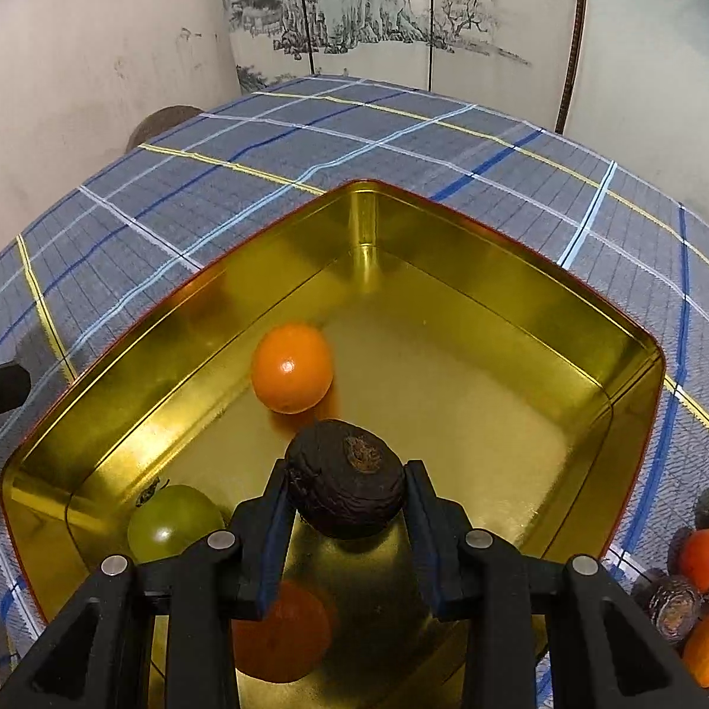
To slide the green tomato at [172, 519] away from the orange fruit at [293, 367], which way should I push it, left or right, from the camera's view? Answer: Left
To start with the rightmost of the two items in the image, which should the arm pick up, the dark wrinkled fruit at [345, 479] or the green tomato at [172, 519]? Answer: The dark wrinkled fruit
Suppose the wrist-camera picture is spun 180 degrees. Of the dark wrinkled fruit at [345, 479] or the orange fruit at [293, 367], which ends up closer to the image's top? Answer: The dark wrinkled fruit
